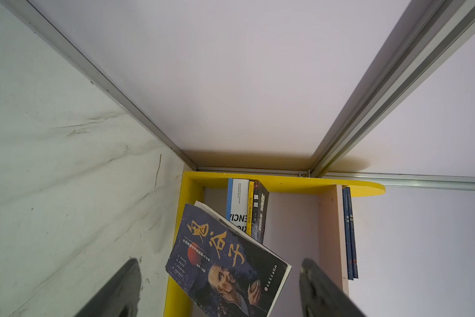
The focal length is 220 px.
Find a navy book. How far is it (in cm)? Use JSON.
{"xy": [229, 273], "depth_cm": 39.5}
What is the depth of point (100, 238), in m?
0.305
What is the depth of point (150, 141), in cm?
42.9
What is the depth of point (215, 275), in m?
0.402
